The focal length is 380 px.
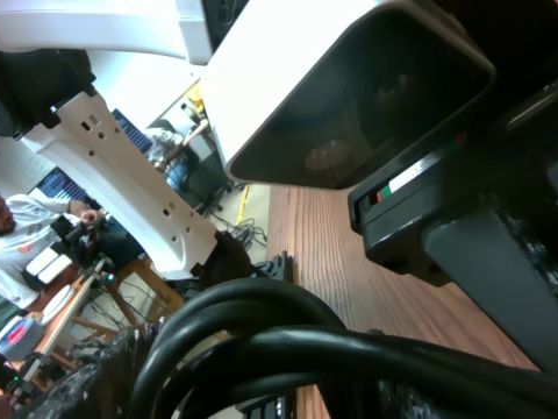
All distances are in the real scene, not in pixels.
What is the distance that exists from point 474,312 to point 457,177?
11.44 inches

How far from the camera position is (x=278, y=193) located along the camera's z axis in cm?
85.0

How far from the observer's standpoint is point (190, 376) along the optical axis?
0.083 meters

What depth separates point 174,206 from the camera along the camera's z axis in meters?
0.376

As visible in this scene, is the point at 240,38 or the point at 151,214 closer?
the point at 240,38

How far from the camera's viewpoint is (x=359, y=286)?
46.0 centimetres

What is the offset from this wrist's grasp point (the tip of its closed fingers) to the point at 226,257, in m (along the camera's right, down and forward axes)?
(-0.052, 0.017, 0.309)

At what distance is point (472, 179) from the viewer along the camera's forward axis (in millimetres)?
97

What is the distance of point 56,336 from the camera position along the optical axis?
131.0cm

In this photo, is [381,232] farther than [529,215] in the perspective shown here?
Yes

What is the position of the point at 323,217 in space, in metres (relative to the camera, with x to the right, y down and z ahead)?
(0.074, 0.012, 0.637)

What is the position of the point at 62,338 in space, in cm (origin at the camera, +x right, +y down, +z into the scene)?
(-80.3, 47.6, 135.3)

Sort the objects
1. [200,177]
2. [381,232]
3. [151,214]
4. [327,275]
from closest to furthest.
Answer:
[381,232] < [151,214] < [327,275] < [200,177]

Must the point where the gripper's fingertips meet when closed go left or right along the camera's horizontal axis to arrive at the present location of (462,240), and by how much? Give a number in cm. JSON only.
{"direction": "right", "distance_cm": 4.9}

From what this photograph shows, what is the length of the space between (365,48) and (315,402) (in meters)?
0.392

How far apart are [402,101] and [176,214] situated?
0.329 m

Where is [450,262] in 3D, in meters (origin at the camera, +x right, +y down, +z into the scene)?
(0.042, 0.013, 0.096)

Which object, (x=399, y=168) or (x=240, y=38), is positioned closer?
(x=240, y=38)

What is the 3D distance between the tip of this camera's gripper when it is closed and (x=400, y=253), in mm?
50

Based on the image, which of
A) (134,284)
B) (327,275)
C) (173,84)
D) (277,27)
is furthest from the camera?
(173,84)

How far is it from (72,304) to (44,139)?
139.5cm

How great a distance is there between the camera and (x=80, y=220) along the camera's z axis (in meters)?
1.622

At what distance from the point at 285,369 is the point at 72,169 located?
0.318 m

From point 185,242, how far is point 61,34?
0.692ft

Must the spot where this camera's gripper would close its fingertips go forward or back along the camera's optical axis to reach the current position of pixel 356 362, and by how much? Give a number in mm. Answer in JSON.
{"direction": "back", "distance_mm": 24}

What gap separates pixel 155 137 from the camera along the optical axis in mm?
3339

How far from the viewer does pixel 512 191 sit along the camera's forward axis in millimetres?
89
